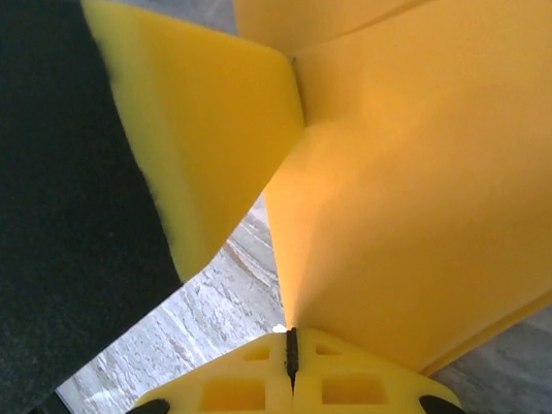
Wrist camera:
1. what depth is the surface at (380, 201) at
The surface at (380, 201) appears at a camera distance of 7.1 centimeters.
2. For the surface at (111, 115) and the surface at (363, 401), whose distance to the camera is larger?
As for the surface at (111, 115) and the surface at (363, 401), the farther away is the surface at (363, 401).
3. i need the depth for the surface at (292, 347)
The distance between the camera and the surface at (292, 347) comes out to 8.2 centimeters.
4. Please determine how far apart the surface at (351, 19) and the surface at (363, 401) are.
Taking depth into account, the surface at (351, 19) and the surface at (363, 401) are 6.6 centimeters apart.
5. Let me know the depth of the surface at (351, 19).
The picture puts the surface at (351, 19) at a depth of 6.5 centimeters.
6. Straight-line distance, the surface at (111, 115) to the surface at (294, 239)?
The surface at (111, 115) and the surface at (294, 239) sit about 5.1 centimeters from each other.
